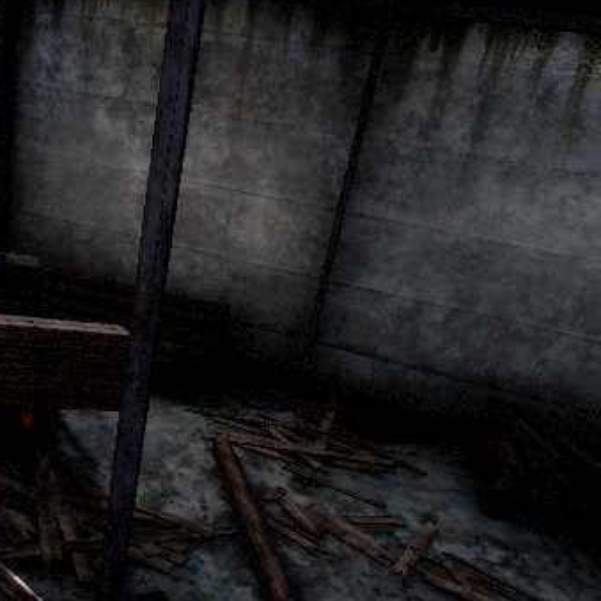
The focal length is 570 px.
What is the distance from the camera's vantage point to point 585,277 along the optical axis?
11.1 meters

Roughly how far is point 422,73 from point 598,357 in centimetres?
605

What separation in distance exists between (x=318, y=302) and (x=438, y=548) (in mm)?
5825

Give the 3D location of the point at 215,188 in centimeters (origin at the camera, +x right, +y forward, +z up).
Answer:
(-185, 1235, 224)

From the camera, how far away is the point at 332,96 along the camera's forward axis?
11715 millimetres

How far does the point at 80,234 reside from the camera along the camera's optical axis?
43.0ft

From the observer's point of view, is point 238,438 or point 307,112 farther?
point 307,112

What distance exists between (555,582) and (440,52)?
888cm

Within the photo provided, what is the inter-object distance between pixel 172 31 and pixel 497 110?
28.4ft

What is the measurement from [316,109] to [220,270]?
3.62m

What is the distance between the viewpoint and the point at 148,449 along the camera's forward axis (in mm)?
8061

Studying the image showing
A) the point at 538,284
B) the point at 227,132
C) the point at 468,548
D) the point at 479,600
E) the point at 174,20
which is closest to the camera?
the point at 174,20

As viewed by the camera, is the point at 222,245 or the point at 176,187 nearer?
the point at 176,187

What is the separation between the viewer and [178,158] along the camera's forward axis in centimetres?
403

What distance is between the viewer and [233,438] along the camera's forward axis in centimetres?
898

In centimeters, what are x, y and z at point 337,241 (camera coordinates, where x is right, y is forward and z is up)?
(67, 1194, 107)

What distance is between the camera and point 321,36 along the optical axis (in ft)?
38.2

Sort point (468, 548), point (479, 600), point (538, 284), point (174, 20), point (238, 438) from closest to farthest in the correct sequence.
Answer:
point (174, 20) → point (479, 600) → point (468, 548) → point (238, 438) → point (538, 284)

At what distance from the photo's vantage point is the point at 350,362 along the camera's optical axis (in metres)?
12.1

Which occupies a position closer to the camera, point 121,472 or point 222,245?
point 121,472

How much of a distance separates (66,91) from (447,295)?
917 centimetres

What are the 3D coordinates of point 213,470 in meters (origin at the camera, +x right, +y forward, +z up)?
(-1.27, 7.88, -2.49)

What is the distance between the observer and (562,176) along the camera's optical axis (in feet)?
36.3
